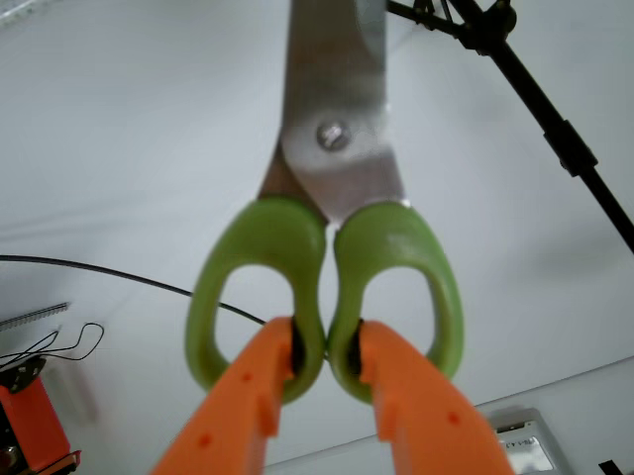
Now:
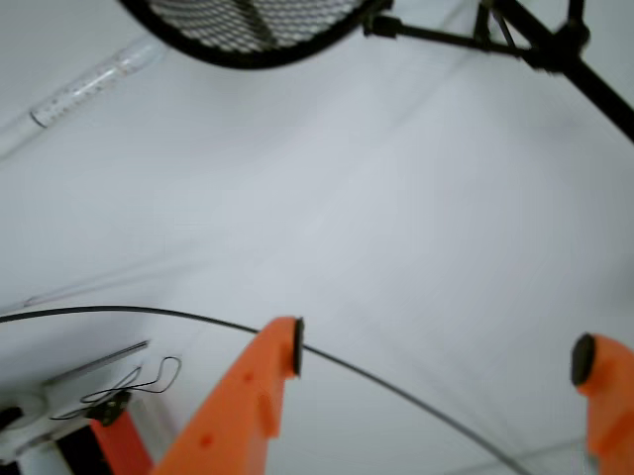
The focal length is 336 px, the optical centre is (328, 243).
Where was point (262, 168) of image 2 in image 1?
[205, 125]
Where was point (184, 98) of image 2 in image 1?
[124, 33]
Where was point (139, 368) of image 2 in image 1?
[56, 332]
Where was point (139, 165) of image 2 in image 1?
[67, 101]
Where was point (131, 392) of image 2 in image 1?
[46, 358]
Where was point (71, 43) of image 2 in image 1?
out of view
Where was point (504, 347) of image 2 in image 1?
[423, 319]
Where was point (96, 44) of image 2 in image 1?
out of view
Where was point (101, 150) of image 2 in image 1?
[26, 78]
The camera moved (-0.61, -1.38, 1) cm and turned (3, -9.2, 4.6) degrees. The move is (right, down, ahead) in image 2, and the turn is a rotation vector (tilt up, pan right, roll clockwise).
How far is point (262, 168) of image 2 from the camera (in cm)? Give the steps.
Same point in image 1: (205, 125)
Lens distortion: small
With the camera's turn undone = (205, 125) rotated by (-3, 9.2, -4.6) degrees = (257, 157)
Shift in y = 157 - 168 = -11 px
Pixels from centre = 157 - 243 = -86 px
Depth = (focal length × move down - pixels from centre × move ahead) / shift = (336 × (-1.38) - (-86) × 1) / (-11) = (-463.68 - (-86)) / (-11) = -377.68 / (-11) = 34.3 cm
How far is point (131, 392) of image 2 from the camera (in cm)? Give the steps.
Same point in image 1: (46, 358)
Lens distortion: small
With the camera's turn undone = (46, 358) rotated by (-3, 9.2, -4.6) degrees = (133, 383)
Shift in y = 383 - 392 = -9 px, too small to triangulate
Estimated depth ≈ 83.9 cm
